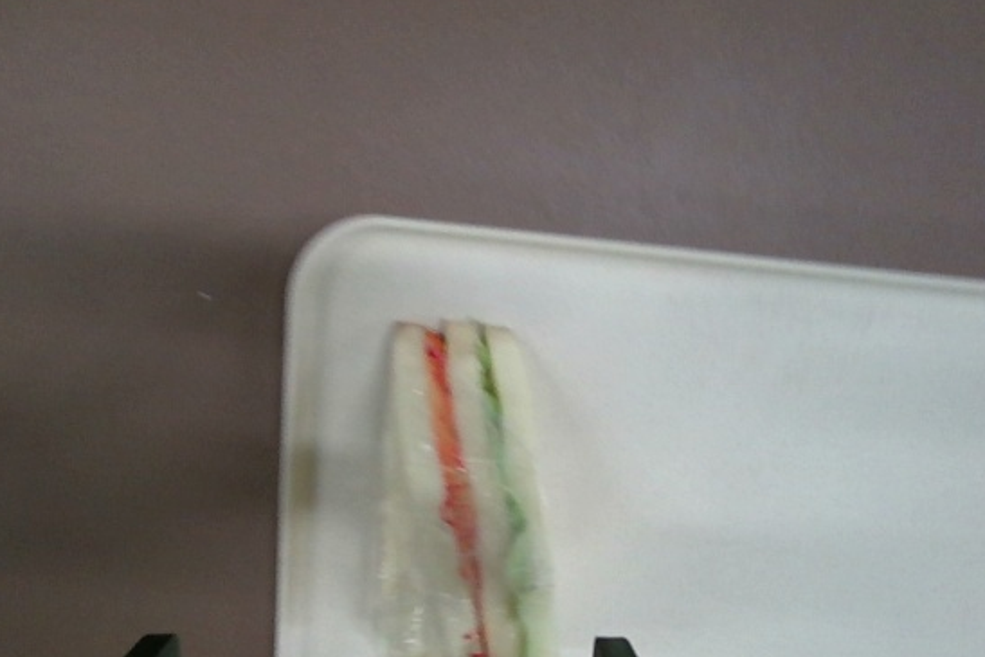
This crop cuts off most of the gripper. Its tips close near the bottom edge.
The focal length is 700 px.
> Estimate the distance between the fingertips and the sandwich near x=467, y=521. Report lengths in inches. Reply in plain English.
The Euclidean distance from the gripper fingertips to the sandwich near x=467, y=521 is 3.0 inches.
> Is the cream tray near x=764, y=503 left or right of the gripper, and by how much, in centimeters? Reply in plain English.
The left/right displacement of the cream tray near x=764, y=503 relative to the tool tip is 15.2 centimeters to the right.
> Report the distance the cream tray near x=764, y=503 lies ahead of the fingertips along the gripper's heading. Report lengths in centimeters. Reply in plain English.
The along-axis distance from the fingertips to the cream tray near x=764, y=503 works out to 13.9 centimeters.
